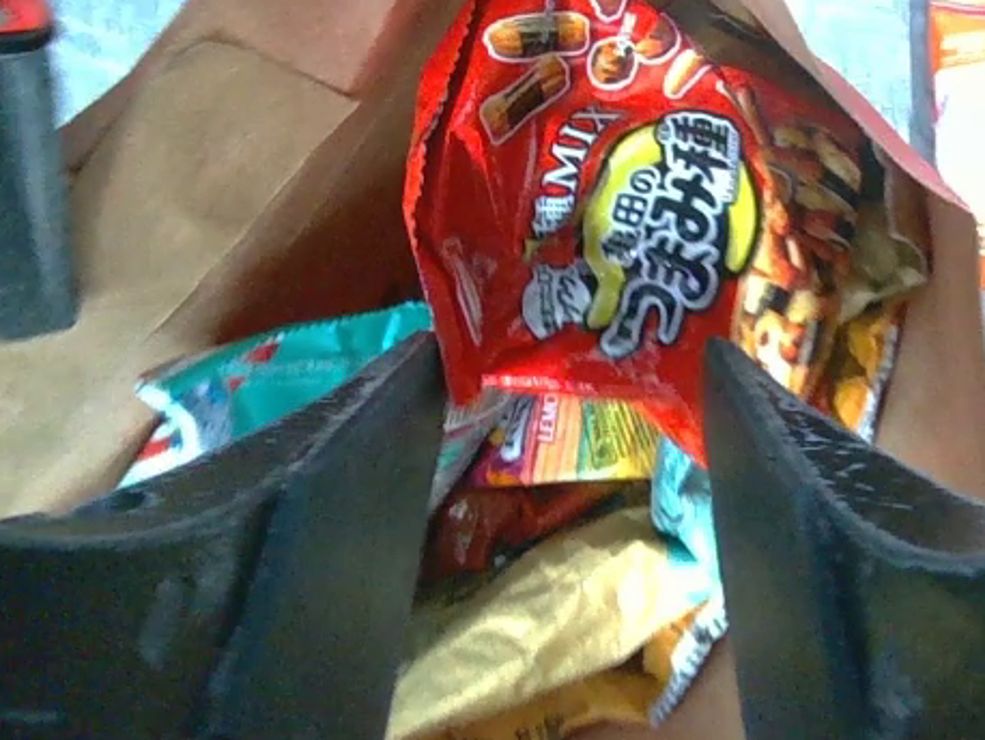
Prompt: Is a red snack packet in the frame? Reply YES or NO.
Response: YES

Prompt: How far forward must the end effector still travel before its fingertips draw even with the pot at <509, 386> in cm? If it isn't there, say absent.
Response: absent

